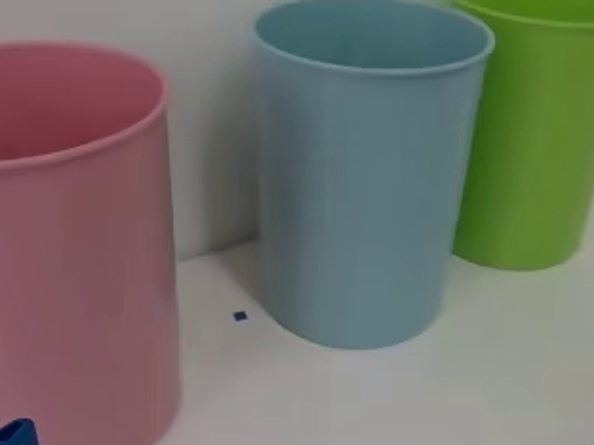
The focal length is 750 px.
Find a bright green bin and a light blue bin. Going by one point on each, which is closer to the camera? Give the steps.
Bright green bin: at (543, 118), depth: about 58.0 cm
Light blue bin: at (362, 174), depth: about 48.4 cm
Depths: 48.4 < 58.0
Closer to the camera: light blue bin
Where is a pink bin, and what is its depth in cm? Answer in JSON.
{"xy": [37, 259], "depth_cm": 36.2}
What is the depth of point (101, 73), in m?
0.459
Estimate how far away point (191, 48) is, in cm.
55.7
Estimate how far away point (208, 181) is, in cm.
62.6
